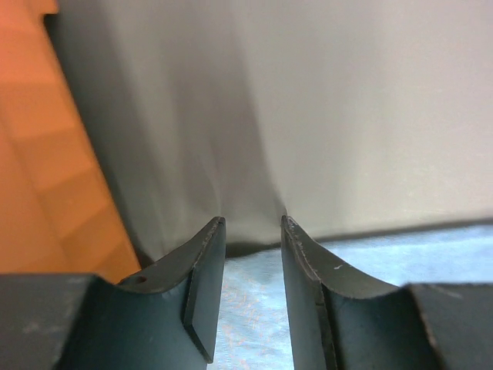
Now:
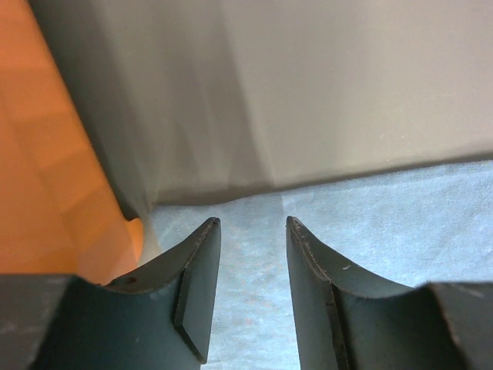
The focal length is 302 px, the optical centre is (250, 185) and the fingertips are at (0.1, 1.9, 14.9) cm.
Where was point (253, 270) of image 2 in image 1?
[272, 323]
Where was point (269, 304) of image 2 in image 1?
[287, 358]
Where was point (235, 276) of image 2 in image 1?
[252, 328]
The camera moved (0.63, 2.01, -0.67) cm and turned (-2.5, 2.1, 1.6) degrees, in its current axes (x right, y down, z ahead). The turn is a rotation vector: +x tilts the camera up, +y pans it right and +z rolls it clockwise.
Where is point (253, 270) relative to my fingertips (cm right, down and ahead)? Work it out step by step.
In image 1: (272, 323)
Lens distortion: small
With the camera's turn undone = (272, 323) rotated by (2.5, -2.1, -1.6) degrees = (264, 307)
Disparity in y = 307 − 270 = 37 px
Pixels from centre = 307 − 185 = 122 px
Depth = (focal length × move down − pixels from centre × move ahead) ÷ disparity = (302 × 2.01 − 122 × (-0.67)) ÷ 37 = (607.02 − (-81.74)) ÷ 37 = 688.76 ÷ 37 = 18.6 cm
Right of the camera = (x − centre x) × depth ÷ focal length = (253 − 250) × 18.6 ÷ 302 = 0.2 cm
Down from the camera = (y − centre y) × depth ÷ focal length = (270 − 185) × 18.6 ÷ 302 = 5.2 cm
Offset = (right, down, depth) − fingertips = (0.2, 5.2, 18.6) − (0.1, 1.9, 14.9) = (0.1, 3.3, 3.7) cm
If I closed now, would that point be between the fingertips? no
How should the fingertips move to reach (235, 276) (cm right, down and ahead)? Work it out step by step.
In image 1: (252, 328)
Lens distortion: small
With the camera's turn undone = (252, 328) rotated by (2.5, -2.1, -1.6) degrees = (245, 312)
Disparity in y = 312 − 276 = 36 px
Pixels from centre = 312 − 185 = 127 px
Depth = (focal length × move down − pixels from centre × move ahead) ÷ disparity = (302 × 2.01 − 127 × (-0.67)) ÷ 36 = (607.02 − (-85.09)) ÷ 36 = 692.11 ÷ 36 = 19.2 cm
Right of the camera = (x − centre x) × depth ÷ focal length = (235 − 250) × 19.2 ÷ 302 = -1.0 cm
Down from the camera = (y − centre y) × depth ÷ focal length = (276 − 185) × 19.2 ÷ 302 = 5.8 cm
Offset = (right, down, depth) − fingertips = (-1.0, 5.8, 19.2) − (0.1, 1.9, 14.9) = (-1.1, 3.9, 4.3) cm
If I closed now, would that point be between the fingertips? no
